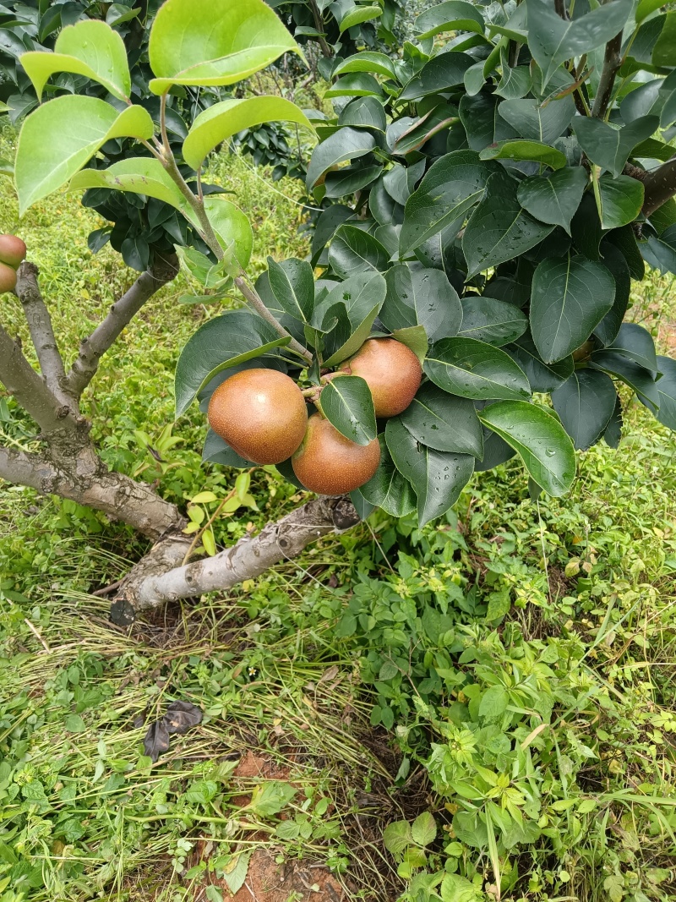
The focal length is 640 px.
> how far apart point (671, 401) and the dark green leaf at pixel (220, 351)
Approximately 45.8 centimeters.
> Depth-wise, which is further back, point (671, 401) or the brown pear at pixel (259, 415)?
Point (671, 401).
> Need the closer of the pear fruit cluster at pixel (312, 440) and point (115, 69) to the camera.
Point (115, 69).
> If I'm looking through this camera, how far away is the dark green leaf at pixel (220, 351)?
Approximately 56.1 centimeters.
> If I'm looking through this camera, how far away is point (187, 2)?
Approximately 36.1 centimeters.
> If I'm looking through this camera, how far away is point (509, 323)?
Approximately 58.3 centimeters.
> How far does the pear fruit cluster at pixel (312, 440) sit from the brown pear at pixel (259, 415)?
Approximately 6.4 centimeters.
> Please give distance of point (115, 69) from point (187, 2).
Approximately 6.1 centimeters.
